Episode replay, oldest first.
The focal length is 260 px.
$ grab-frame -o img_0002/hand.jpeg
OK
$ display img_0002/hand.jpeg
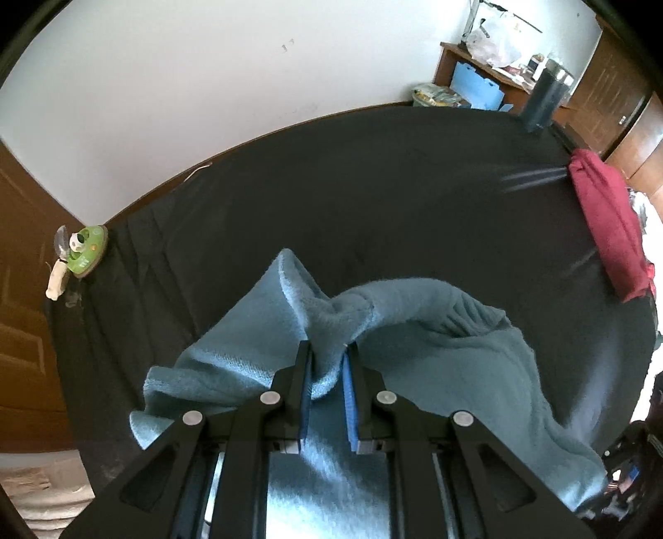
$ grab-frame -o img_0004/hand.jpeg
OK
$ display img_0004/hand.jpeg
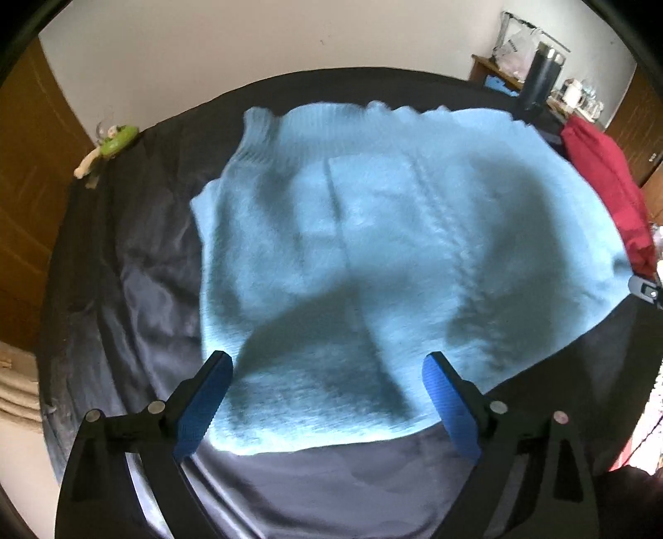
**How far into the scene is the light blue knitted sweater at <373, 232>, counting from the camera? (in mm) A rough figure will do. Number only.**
176

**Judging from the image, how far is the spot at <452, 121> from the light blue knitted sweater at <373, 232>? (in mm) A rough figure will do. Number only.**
200

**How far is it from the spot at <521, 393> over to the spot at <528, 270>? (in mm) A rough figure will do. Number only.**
99

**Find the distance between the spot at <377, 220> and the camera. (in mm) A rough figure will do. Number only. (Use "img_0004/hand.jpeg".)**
180

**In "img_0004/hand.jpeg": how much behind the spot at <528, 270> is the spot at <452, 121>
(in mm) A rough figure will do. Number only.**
68

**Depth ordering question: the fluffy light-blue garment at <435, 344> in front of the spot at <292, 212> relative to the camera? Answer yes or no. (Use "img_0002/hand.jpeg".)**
yes

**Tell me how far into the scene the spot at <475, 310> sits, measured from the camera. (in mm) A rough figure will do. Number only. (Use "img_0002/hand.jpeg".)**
158

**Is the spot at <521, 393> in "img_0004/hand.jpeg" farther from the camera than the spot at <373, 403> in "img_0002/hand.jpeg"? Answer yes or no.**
yes

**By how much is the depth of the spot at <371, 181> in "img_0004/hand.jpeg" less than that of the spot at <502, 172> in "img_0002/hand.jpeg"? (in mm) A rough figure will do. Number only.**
41

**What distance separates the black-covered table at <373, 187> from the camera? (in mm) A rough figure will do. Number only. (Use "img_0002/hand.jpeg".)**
222

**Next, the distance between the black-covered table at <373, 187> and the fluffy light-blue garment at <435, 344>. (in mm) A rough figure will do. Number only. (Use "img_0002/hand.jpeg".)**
148

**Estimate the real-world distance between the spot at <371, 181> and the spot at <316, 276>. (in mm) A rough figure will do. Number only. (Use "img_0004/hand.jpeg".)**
94

